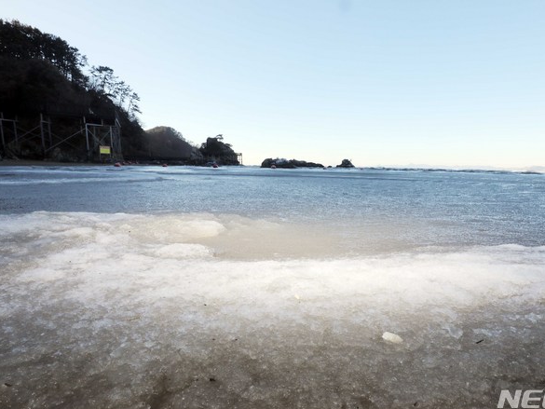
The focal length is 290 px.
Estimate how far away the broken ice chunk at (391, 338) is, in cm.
170.8
